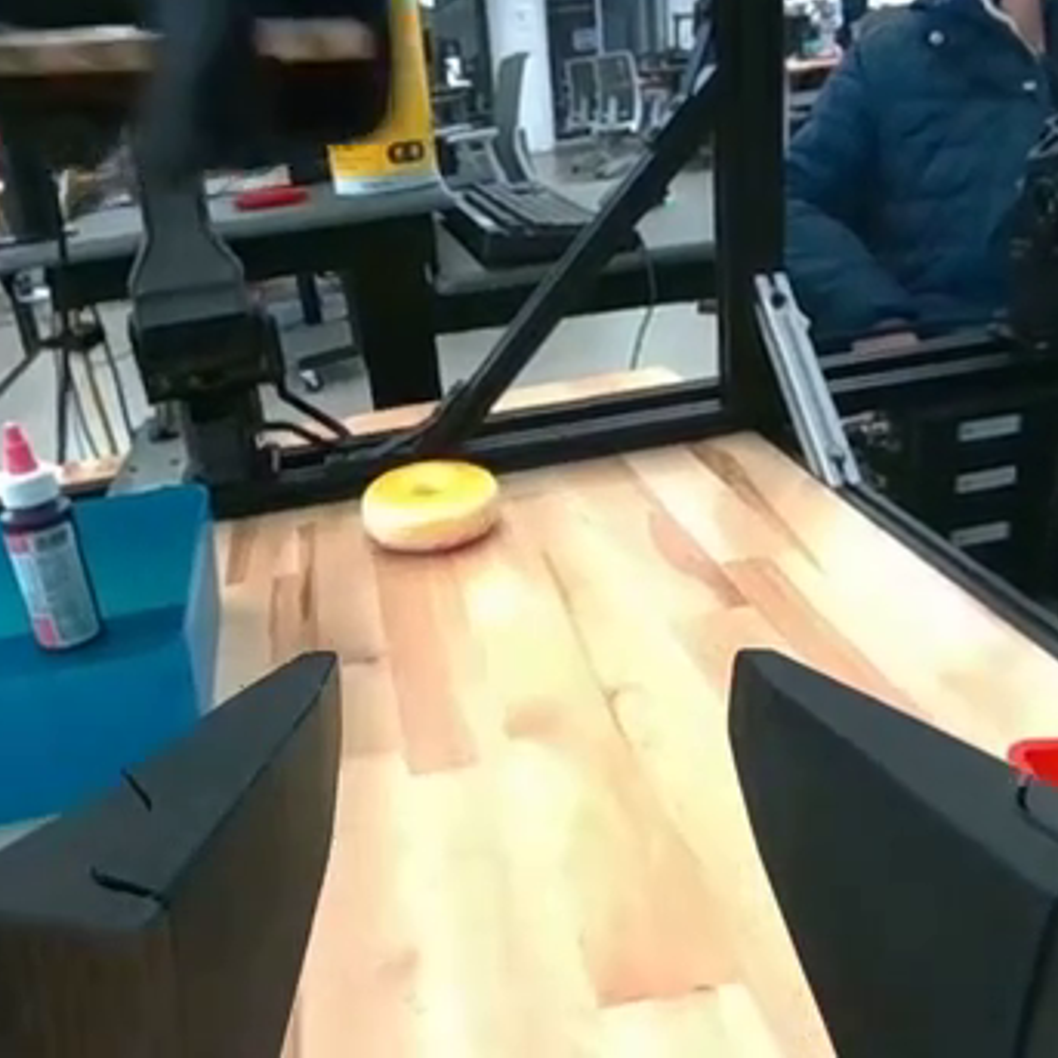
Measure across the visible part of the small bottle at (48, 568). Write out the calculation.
Real size ~ 11.9 cm
Edge pixels: (8, 427), (72, 650)
Apparent size = sqrt((72 - 8)**2 + (650 - 427)**2) = 232 px
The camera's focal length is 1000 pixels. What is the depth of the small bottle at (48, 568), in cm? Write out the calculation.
Depth = focal length * real size / apparent size = 1000 * 11.9 / 232 = 51.3 cm
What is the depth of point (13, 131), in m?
0.29
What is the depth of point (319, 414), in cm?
71.7
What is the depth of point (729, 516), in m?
0.58
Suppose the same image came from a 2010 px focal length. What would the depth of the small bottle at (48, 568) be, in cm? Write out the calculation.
Depth = focal length * real size / apparent size = 2010 * 11.9 / 232 = 103.1 cm
